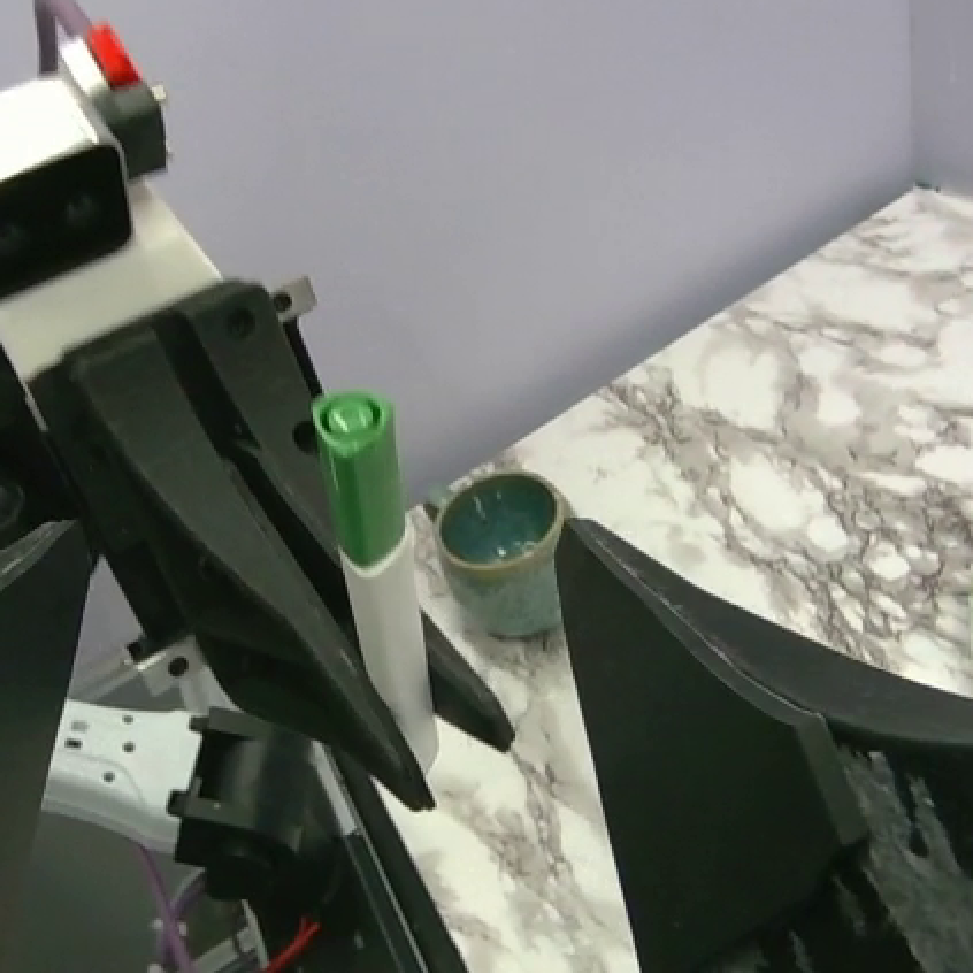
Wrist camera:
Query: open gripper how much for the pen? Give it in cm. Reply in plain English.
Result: That'd be about 1.1 cm.
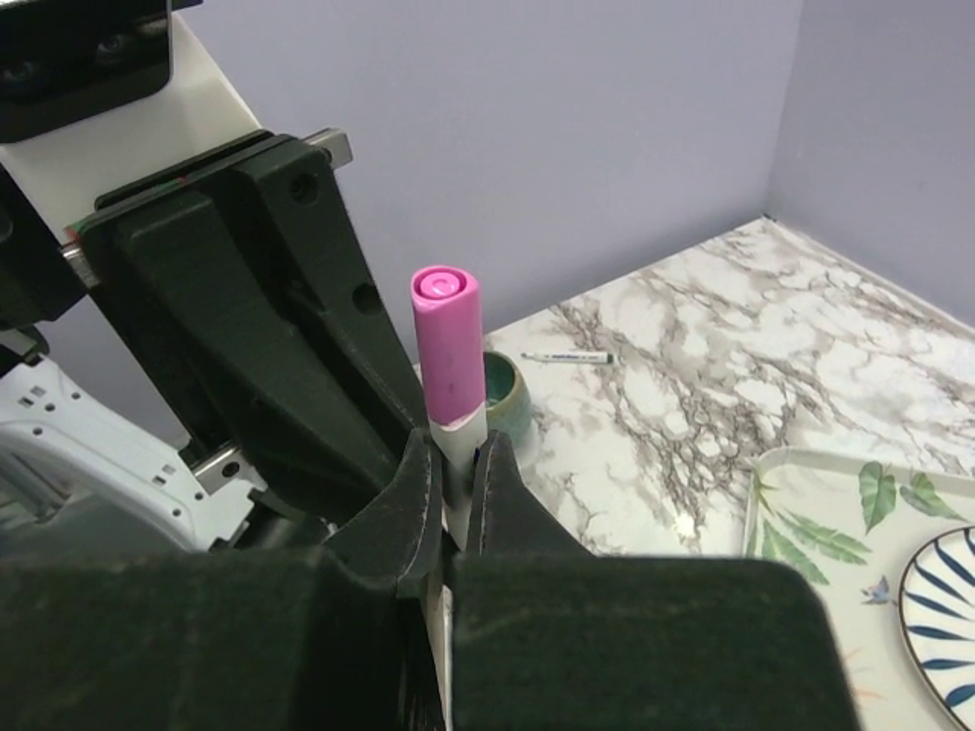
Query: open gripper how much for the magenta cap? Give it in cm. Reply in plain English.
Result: That'd be about 1.1 cm.
